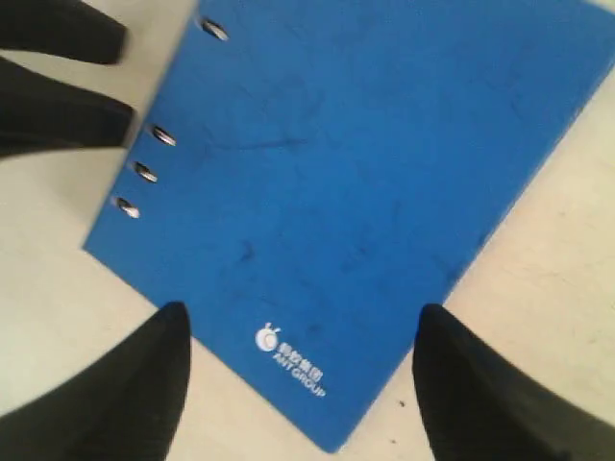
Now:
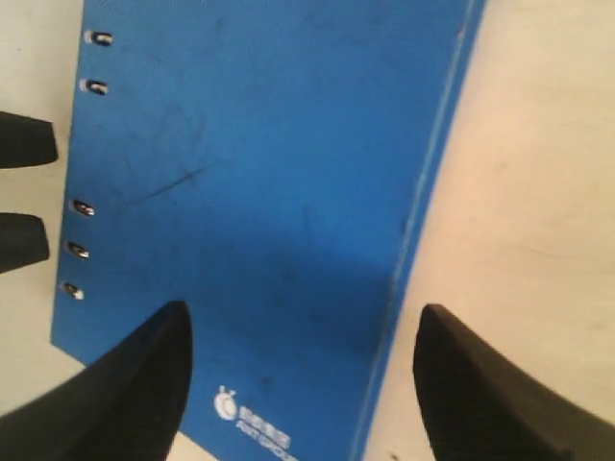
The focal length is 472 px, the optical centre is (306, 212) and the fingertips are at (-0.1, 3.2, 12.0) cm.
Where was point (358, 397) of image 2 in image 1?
[393, 359]
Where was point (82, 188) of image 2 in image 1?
[167, 116]
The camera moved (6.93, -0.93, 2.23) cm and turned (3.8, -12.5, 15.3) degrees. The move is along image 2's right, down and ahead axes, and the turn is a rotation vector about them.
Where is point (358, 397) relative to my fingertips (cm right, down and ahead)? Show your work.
Same point in image 1: (393, 359)
Lens distortion: small
Without the rotation = (393, 359) rotated by (-3.8, 12.5, -15.3) degrees = (553, 361)
Parallax in x = 553 - 358 = 195 px
Pixels from centre = 553 - 306 = 247 px
Depth = (focal length * move right - pixels from centre * move ahead) / parallax = (472 * 6.93 - 247 * 2.23) / 195 = (3270.96 - 550.81) / 195 = 2720.15 / 195 = 13.9 cm
Right of the camera = (x - centre x) * depth / focal length = (358 - 306) * 13.9 / 472 = 1.5 cm
Down from the camera = (y - centre y) * depth / focal length = (397 - 212) * 13.9 / 472 = 5.4 cm
Offset = (right, down, depth) - fingertips = (1.5, 5.4, 13.9) - (-0.1, 3.2, 12.0) = (1.6, 2.2, 1.9) cm
Is that point where the fingertips would close? no
